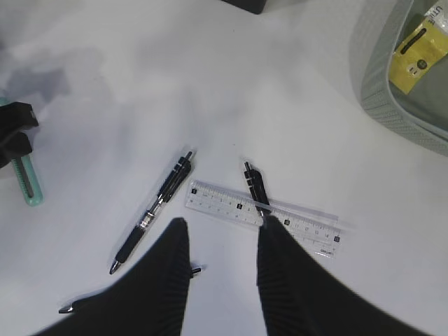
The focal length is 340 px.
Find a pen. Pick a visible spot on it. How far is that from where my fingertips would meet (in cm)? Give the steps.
Where the fingertips would meet: at (222, 226), depth ≈ 12.1 cm
Pen: at (183, 167), depth ≈ 35.1 cm
Ahead = object depth - fingertip depth = 35.1 - 12.1 = 23.0 cm
Right of the fingertips ≈ -4.2 cm
Down from the fingertips ≈ -1.2 cm
Distance = sqrt(ahead^2 + right^2 + down^2) = sqrt(23.0^2 + (-4.2)^2 + (-1.2)^2) = 23.4 cm
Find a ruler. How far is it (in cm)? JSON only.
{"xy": [315, 229], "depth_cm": 35.3}
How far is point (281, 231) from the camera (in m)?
0.105
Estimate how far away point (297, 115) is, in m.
0.360
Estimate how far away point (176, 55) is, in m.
0.365
